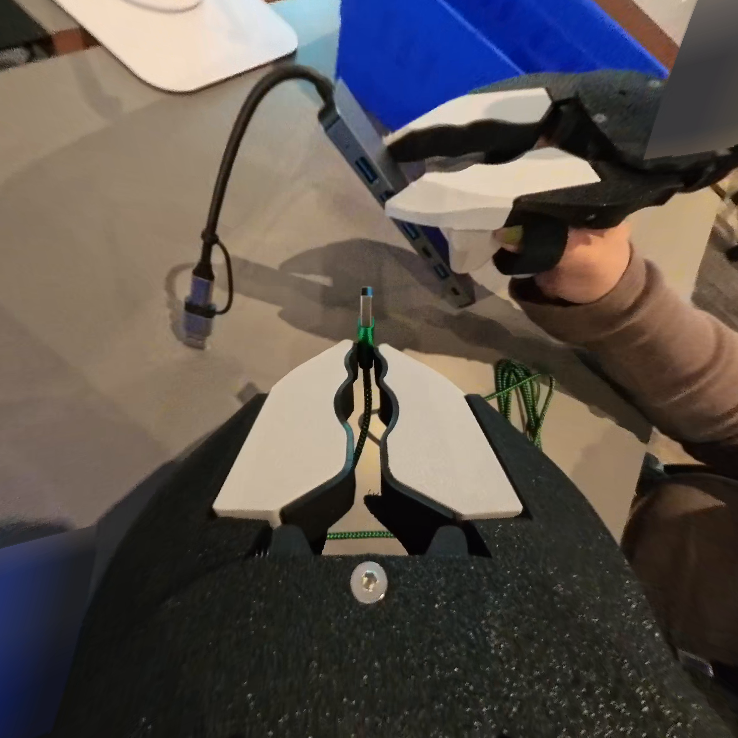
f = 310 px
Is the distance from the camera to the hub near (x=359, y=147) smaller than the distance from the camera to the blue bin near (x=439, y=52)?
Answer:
Yes
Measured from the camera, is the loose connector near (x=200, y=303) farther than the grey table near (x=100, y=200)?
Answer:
No
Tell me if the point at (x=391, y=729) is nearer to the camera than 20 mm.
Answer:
No
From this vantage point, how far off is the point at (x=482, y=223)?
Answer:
142 mm
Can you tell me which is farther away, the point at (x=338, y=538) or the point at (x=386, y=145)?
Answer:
The point at (x=338, y=538)
